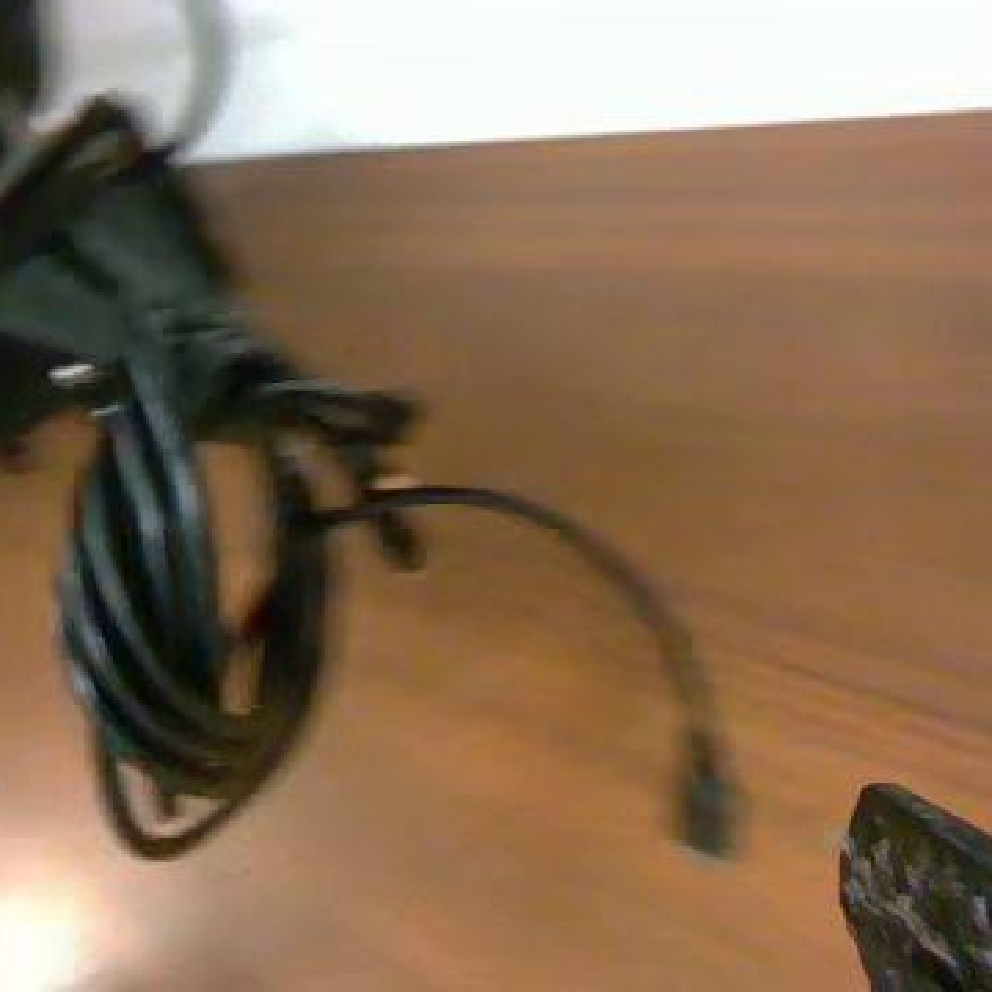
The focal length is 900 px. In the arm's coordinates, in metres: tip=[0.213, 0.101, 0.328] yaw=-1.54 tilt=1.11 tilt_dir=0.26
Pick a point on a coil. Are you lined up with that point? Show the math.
Coil: pixel (177, 596)
Where the gripper would land, going straight down: below the image
Error right in the image ≈ -0.061 m
Error up in the image ≈ 0.055 m
Image right, in the arm's axes = (cos(yaw), sin(yaw)) = (cos(-1.54), sin(-1.54)) = (0.031, -1.000)
Image up, in the arm's axes = (-sin(yaw), cos(yaw)) = (1.000, 0.031)
Move = error right × image right + error up × image up = -0.061 × (0.031, -1.000) + 0.055 × (1.000, 0.031) = (0.053, 0.063) m
Target = tip + move = (0.213, 0.101) + (0.053, 0.063) = (0.266, 0.164) m
Length of the move = √(0.053² + 0.063²) = 0.082 m
Lined up (within 0.02 m)? 0.082 ≥ 0.02, so no
